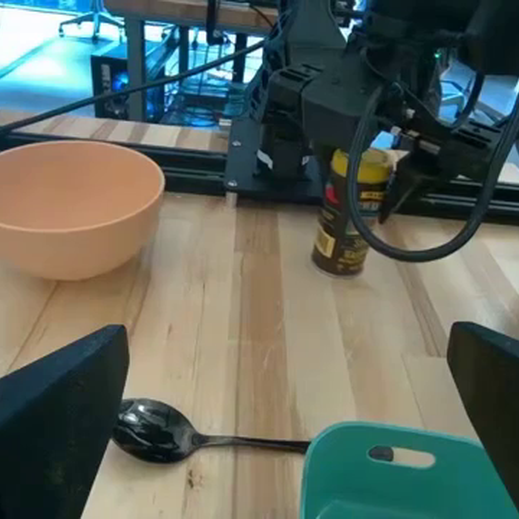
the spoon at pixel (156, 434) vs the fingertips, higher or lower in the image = lower
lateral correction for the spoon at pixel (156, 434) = left
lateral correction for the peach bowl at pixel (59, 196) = left
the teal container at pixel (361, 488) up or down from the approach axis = down
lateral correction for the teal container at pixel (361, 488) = right
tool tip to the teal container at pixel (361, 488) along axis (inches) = 4
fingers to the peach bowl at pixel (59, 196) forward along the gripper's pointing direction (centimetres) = 32
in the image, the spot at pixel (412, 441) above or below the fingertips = below
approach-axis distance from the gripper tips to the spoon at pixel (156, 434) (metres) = 0.11
